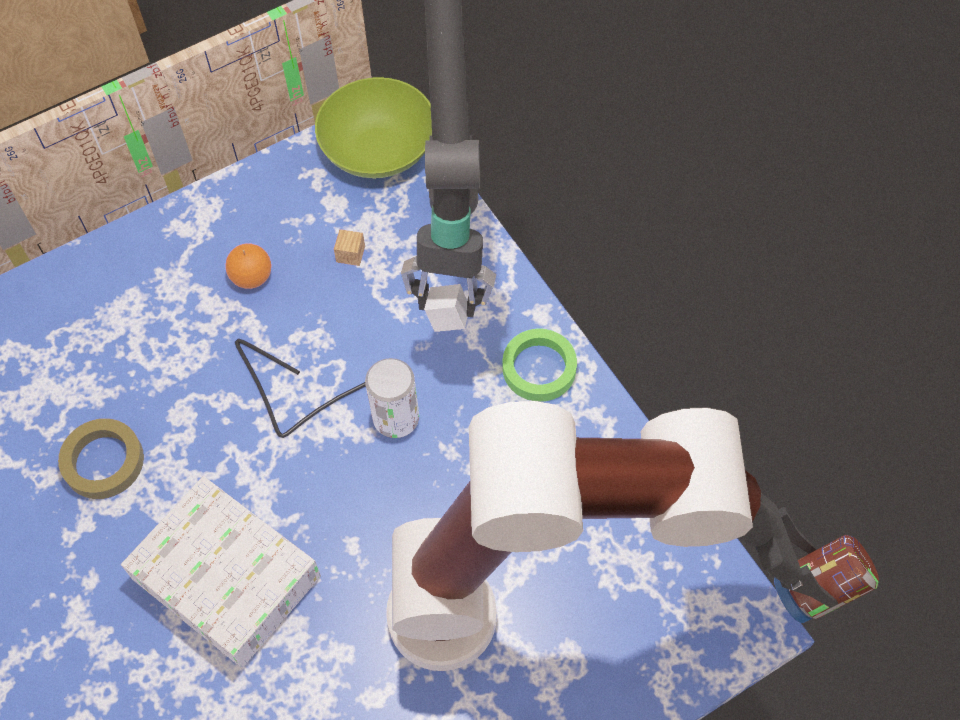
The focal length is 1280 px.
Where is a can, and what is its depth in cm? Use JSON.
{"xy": [392, 397], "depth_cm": 170.0}
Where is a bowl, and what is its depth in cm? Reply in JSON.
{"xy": [374, 127], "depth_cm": 206.2}
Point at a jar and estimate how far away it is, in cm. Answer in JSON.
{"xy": [834, 575], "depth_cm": 155.0}
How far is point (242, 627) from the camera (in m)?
1.617
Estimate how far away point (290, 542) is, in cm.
167.0
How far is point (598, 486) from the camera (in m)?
1.276
